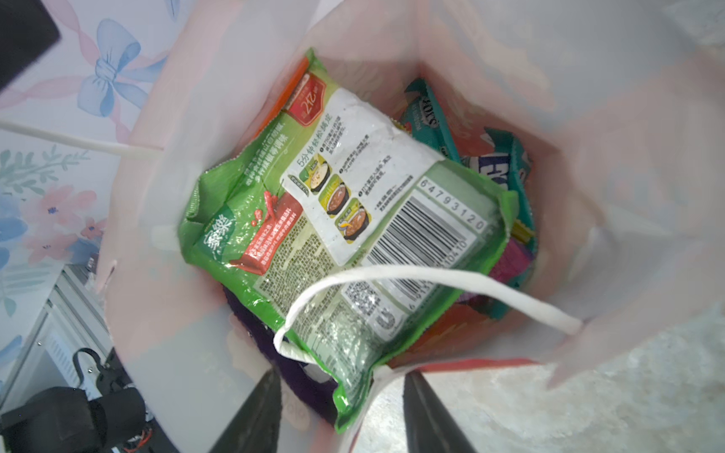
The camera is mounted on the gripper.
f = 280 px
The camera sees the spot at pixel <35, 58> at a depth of 8.4 cm.
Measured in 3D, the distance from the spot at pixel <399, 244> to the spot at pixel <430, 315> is 2.9 cm.
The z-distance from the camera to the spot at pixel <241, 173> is 15.6 cm.
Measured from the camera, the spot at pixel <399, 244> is 12.1 cm away.
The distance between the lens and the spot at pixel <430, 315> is 11.7 cm.
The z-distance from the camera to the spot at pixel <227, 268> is 15.2 cm.
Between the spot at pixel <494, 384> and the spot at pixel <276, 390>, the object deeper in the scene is the spot at pixel <494, 384>.
